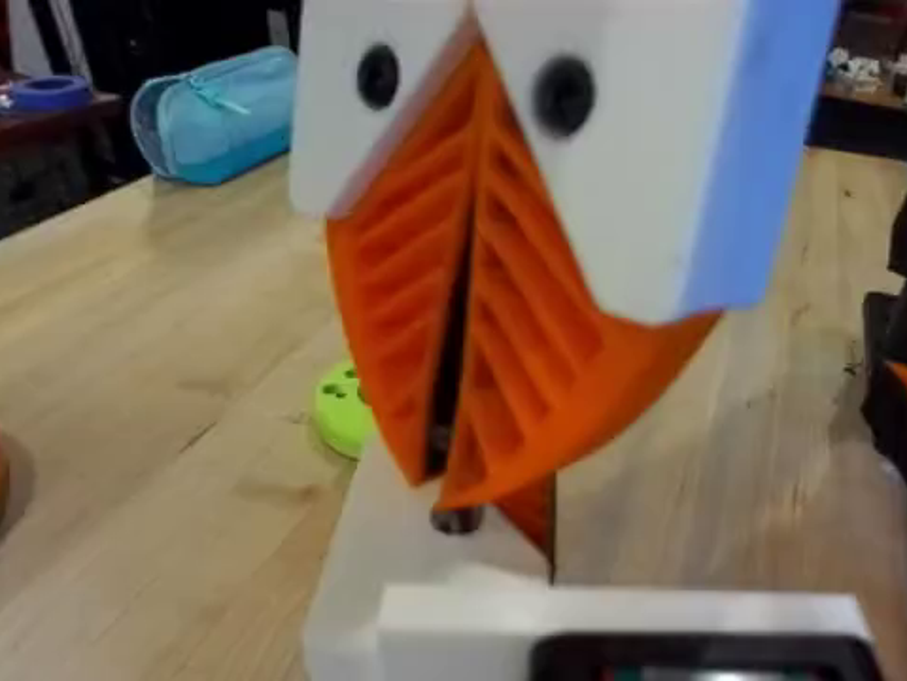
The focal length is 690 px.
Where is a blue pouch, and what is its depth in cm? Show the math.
Location: (222, 108)
Edge pixels: (205, 66), (237, 177)
Span in the image = sqrt((237 - 205)^2 + (177 - 66)^2) = 116 px
Real span ≈ 11.6 cm
Depth = focal length * real span / span in the image = 690 * 11.6 / 116 = 69.0 cm
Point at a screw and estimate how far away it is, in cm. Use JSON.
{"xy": [456, 515], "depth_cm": 15.6}
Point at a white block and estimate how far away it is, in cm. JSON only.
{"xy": [422, 568], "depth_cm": 12.1}
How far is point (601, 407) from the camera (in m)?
0.119
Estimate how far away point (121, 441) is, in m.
0.401
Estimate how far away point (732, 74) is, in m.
0.090
